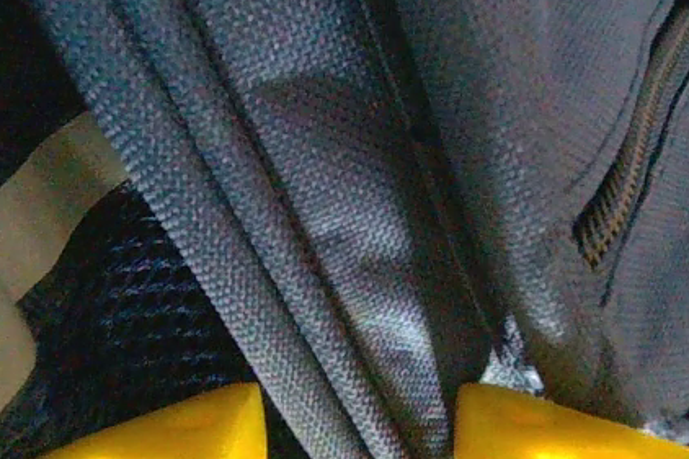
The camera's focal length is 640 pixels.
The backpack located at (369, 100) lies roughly 48 mm from the fingertips.
